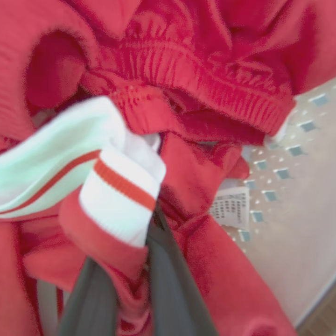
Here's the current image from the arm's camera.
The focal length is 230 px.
what's the real distance the spot at pixel (260, 161) to the spot at pixel (292, 131)

0.8 inches

What's the z-distance of the spot at pixel (292, 131) from the camera?

4.6 inches

How far away from the viewer does the spot at pixel (260, 161) sit?

4.9 inches

How far does the spot at pixel (254, 177) lie from the point of view of this shot?

4.8 inches

Estimate the distance that separates the spot at pixel (254, 177) and the spot at pixel (296, 156).

0.8 inches

Along the viewing direction, how far away is the spot at pixel (296, 156)?

4.4 inches

